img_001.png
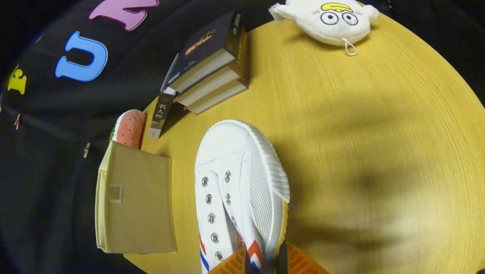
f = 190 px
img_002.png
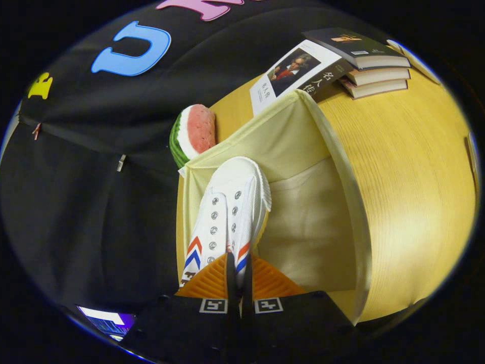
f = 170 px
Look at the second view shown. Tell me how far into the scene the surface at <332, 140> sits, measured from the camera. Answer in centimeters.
approx. 10.8 cm
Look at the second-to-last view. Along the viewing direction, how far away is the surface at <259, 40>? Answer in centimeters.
approx. 46.7 cm
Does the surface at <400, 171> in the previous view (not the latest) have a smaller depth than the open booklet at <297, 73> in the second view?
yes
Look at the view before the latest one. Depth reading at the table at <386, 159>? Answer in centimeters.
approx. 18.1 cm
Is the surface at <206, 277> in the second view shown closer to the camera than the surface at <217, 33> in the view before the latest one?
yes
